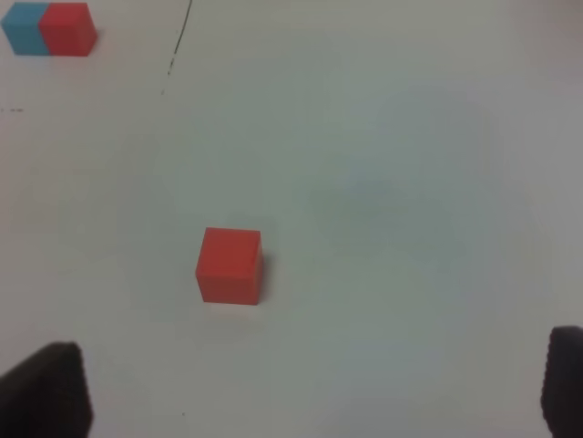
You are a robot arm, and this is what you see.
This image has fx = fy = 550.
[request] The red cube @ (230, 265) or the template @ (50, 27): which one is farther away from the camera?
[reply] The template.
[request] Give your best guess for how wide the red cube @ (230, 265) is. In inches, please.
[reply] 1.5 in.
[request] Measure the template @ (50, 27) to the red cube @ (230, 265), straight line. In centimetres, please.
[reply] 30.1 cm.
